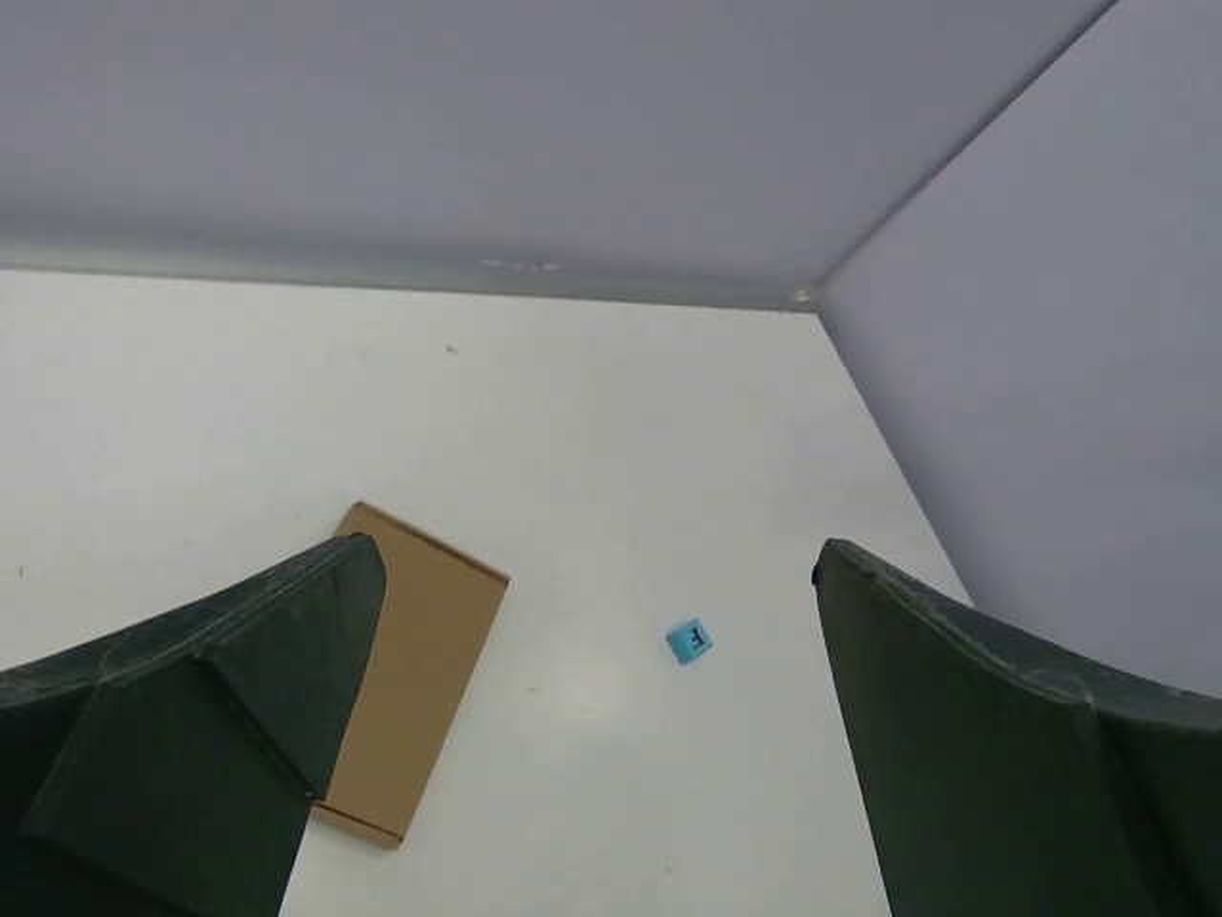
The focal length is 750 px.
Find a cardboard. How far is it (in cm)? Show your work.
Location: (443, 597)
Edge pixels: (317, 816), (431, 536)
Size in pixels = √((431 − 317)² + (816 − 536)²) = 302 px
Actual size ≈ 20.3 cm
Distance = focal length × actual size / size in pixels = 750 × 20.3 / 302 = 50.4 cm
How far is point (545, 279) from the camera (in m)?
0.829
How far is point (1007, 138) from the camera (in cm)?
86.4
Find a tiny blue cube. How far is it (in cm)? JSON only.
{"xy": [690, 640], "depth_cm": 65.6}
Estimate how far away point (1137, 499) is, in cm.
78.6
